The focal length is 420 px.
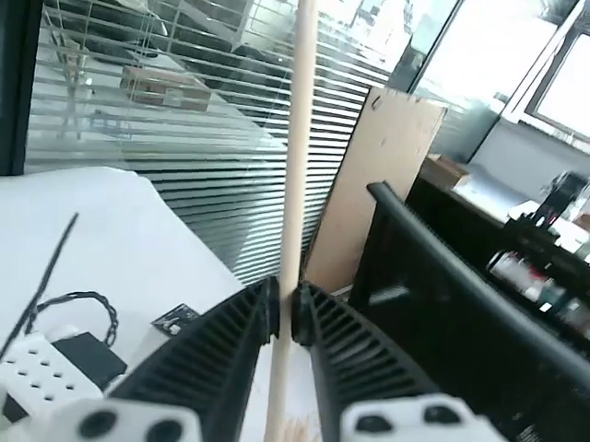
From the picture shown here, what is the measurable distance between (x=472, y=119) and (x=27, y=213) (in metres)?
1.23

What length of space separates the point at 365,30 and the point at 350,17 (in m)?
0.05

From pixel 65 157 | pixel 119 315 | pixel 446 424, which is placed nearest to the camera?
pixel 446 424

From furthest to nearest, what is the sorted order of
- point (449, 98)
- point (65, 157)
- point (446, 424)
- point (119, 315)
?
point (449, 98) > point (65, 157) > point (119, 315) > point (446, 424)

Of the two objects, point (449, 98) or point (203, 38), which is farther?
point (449, 98)

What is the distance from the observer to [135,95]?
63.8cm

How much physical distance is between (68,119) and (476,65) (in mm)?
1022

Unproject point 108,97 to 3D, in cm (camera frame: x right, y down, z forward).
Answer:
(-26.5, -17.3, 61.5)

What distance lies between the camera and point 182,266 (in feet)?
1.79

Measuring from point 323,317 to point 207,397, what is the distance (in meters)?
0.04

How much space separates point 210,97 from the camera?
2.380 feet

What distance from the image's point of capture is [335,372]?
93 millimetres

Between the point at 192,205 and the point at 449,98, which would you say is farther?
the point at 449,98

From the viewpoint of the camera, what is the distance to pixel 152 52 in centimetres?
62.0

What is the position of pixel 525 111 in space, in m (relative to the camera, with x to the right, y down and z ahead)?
(0.811, -0.358, 1.452)

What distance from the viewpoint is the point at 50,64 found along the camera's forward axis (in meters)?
0.54

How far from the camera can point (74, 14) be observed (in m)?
0.53

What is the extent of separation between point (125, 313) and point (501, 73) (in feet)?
4.16

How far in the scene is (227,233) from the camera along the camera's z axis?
0.95 meters

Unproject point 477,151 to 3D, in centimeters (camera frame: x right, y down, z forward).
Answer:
(67.2, -23.0, 151.1)

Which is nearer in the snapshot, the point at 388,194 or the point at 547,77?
the point at 388,194

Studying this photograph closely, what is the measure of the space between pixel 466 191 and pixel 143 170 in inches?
35.92

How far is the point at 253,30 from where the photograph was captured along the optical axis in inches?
27.57
